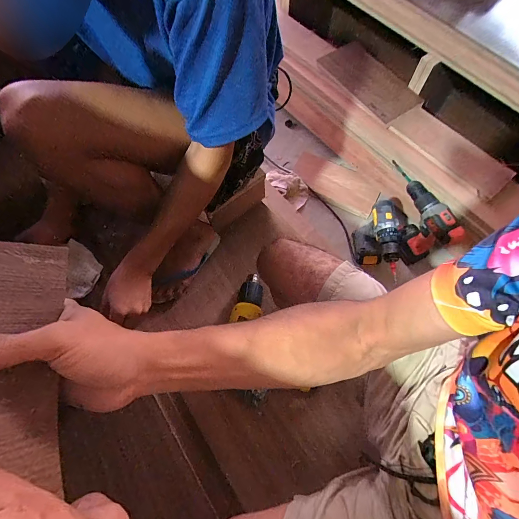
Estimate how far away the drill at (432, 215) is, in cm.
88.4
